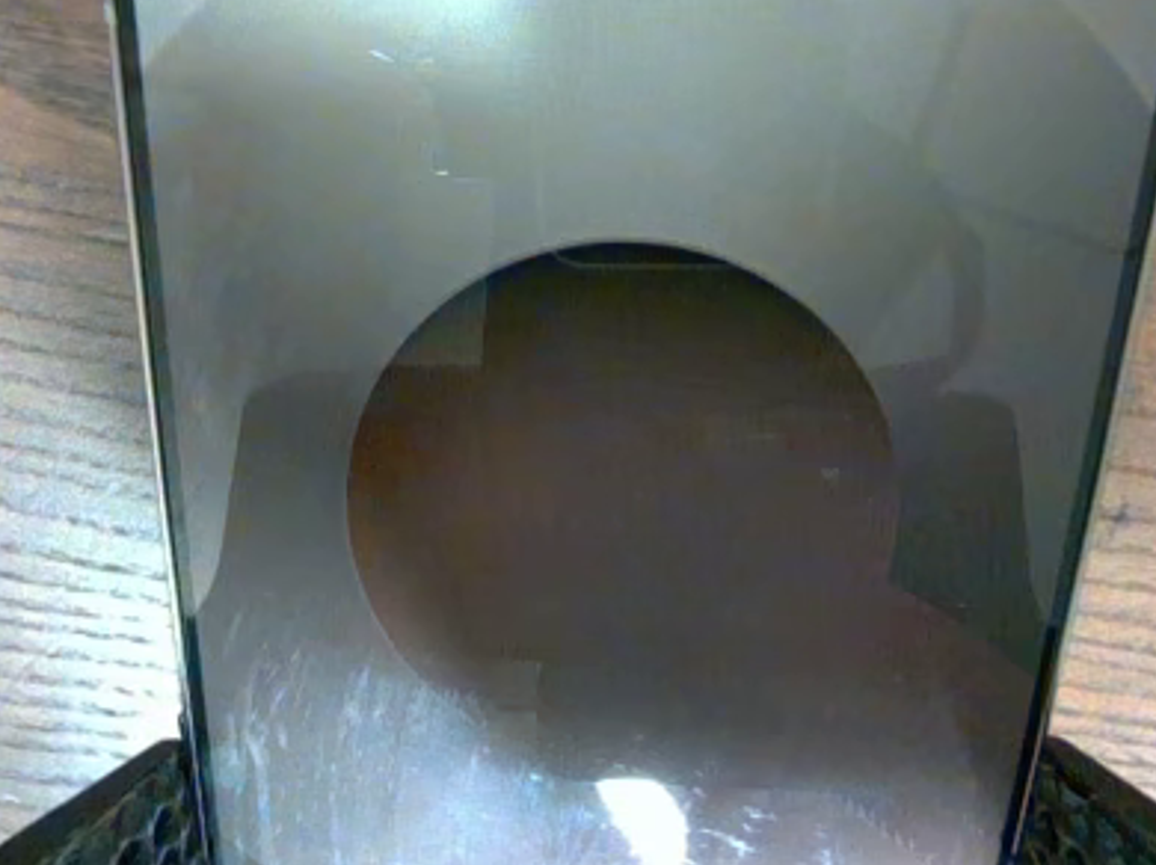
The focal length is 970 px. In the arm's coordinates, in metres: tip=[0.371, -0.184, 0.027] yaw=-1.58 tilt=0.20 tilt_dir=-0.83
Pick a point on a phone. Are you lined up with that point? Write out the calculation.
Phone: pixel (647, 214)
Where the gripper would land: (581, 804)
Offset right in the image ≈ 0.003 m
Offset up in the image ≈ 0.058 m
Image right, in the arm's axes = (cos(yaw), sin(yaw)) = (cos(-1.58), sin(-1.58)) = (-0.009, -1.000)
Image up, in the arm's axes = (-sin(yaw), cos(yaw)) = (1.000, -0.009)
Move = offset right · image right + offset up · image up = 0.003 · (-0.009, -1.000) + 0.058 · (1.000, -0.009) = (0.058, -0.004) m
New position = tip + move = (0.371, -0.184) + (0.058, -0.004) = (0.429, -0.188) m
Distance to move = √(0.058² + (-0.004)²) = 0.058 m
Lined up (within 0.02 m)? 0.058 ≥ 0.02, so no
